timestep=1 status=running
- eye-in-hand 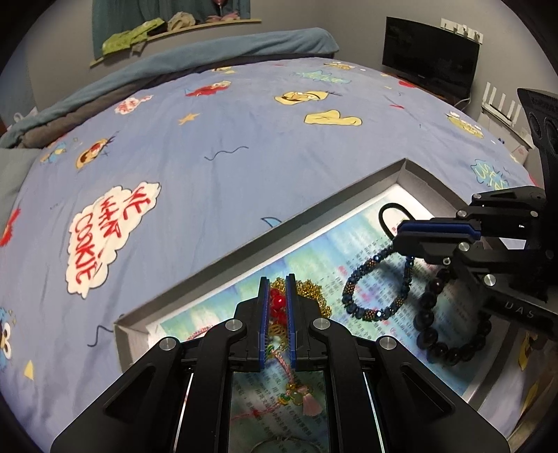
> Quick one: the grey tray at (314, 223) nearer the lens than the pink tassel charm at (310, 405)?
no
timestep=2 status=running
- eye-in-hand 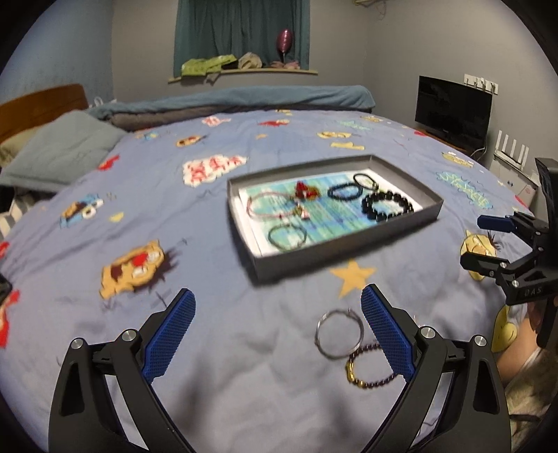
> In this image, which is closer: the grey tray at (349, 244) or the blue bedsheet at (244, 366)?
the blue bedsheet
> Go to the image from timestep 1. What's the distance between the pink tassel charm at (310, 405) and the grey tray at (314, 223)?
5.1 inches
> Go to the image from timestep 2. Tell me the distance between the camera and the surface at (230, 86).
72.7 inches
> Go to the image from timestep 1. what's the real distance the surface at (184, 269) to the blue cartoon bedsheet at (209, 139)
8.2 inches
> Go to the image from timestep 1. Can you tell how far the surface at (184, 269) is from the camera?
6.4 inches
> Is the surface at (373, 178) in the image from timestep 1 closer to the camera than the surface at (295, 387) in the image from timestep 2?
no
